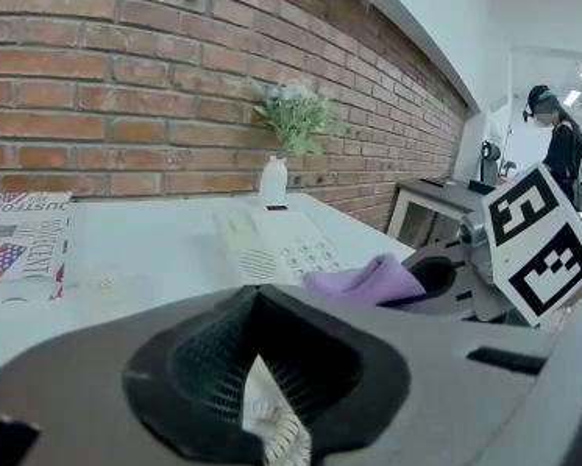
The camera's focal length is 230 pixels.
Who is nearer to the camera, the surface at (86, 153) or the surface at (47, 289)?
The surface at (47, 289)
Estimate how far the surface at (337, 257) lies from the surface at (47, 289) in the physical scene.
36.0 centimeters
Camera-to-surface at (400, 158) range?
115.9 centimeters
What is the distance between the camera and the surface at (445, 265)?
21.3 centimeters
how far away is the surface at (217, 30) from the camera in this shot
37.0 centimeters
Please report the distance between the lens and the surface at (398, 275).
20.7 centimeters
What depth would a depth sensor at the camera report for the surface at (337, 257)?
34.1 centimeters
